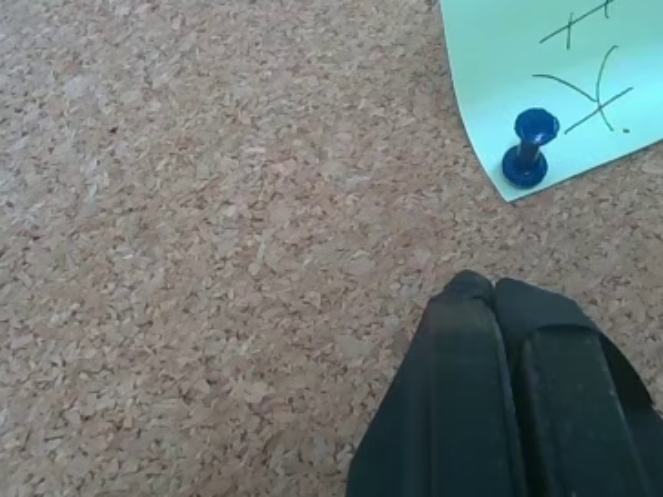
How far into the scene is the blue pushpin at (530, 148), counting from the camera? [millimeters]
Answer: 110 mm
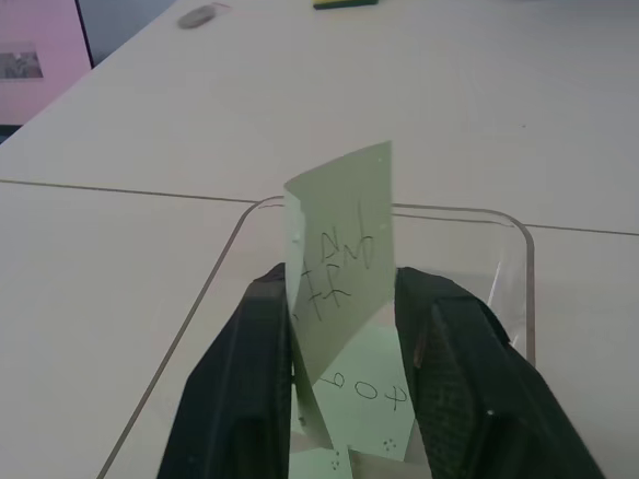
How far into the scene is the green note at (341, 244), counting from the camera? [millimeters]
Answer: 99 mm
